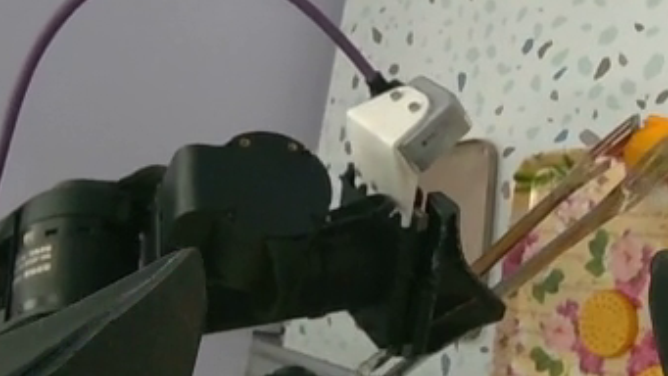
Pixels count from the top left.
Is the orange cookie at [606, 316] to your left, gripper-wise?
No
